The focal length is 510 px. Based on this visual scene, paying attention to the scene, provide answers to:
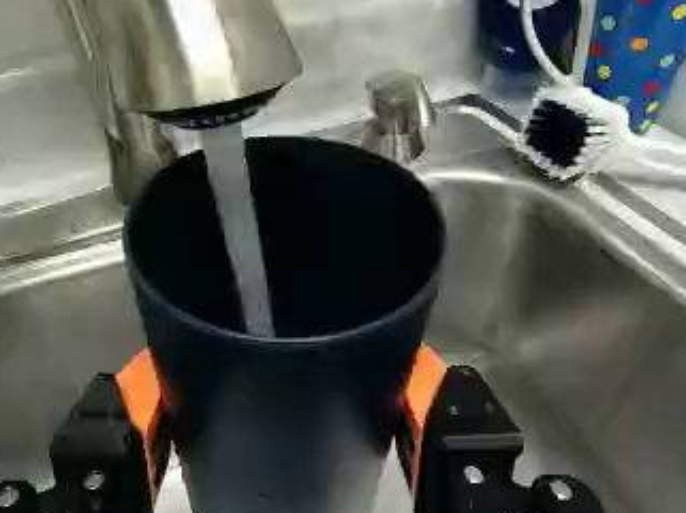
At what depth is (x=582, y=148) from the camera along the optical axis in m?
0.362

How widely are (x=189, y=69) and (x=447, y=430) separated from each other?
0.110 metres

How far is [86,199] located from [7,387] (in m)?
0.154

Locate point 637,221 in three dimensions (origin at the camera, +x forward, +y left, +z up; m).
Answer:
(0.360, -0.190, 0.023)

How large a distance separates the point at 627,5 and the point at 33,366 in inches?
19.08

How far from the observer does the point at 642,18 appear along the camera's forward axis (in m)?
0.368

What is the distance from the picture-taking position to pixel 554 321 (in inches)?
16.01

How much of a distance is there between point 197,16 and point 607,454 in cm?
39.7

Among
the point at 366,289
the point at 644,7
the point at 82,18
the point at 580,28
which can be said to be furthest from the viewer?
the point at 580,28

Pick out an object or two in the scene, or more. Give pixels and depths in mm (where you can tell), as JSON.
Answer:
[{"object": "dark cup", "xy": [289, 471]}, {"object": "blue dotted mug", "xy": [661, 13], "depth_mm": 363}]

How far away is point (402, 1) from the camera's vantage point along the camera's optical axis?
452 millimetres

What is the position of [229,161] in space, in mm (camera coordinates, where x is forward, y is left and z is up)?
(127, 29, 24)

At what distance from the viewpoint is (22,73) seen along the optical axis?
14.15 inches

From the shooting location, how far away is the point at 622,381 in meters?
0.363

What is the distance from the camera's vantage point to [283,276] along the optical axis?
172mm

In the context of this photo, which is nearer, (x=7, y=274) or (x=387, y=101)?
(x=7, y=274)

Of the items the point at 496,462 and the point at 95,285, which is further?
the point at 95,285

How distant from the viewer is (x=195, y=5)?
125 millimetres
